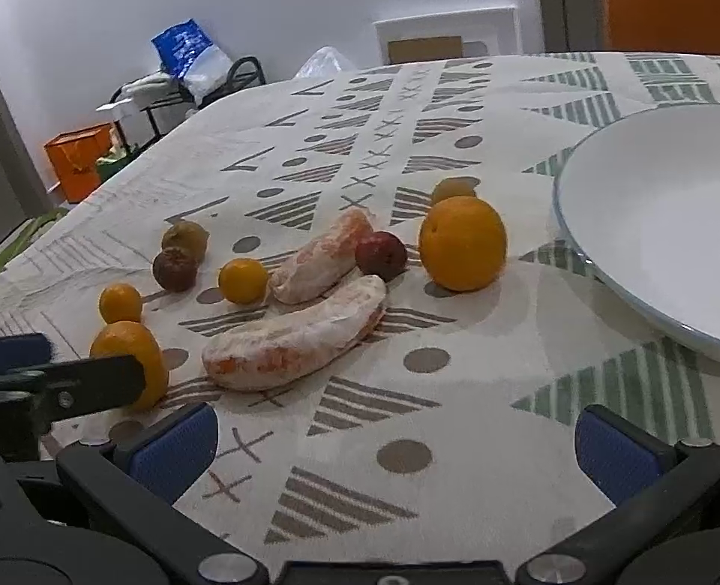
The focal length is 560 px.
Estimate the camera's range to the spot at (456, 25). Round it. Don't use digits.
one hundred fifty-nine centimetres
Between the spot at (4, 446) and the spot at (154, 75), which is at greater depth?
the spot at (154, 75)
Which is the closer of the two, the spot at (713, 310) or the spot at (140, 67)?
the spot at (713, 310)
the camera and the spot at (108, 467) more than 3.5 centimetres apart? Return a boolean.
true
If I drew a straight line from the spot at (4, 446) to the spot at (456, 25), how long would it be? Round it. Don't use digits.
one hundred seventy-five centimetres
